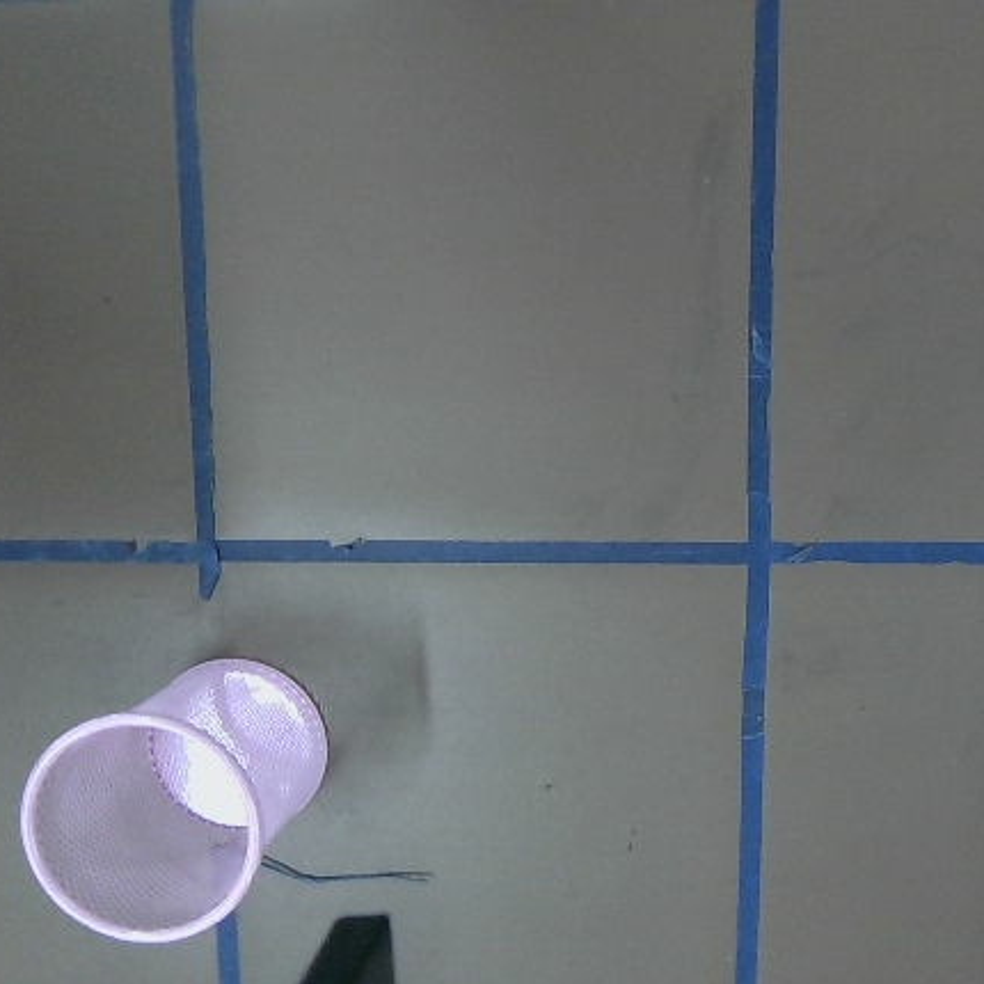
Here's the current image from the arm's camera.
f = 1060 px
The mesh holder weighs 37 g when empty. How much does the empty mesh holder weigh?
37 g
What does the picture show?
A pale pink-lilac mesh cup stands on a grey surface marked with lines of blue tape, with a thin dark strand beside it and a dark gripper tip at the bottom edge.
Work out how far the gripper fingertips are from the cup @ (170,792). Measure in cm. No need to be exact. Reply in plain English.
Measured at the fingertips, my distance to the cup @ (170,792) is 40 cm.
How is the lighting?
Dim and uneven, with bright glare in places
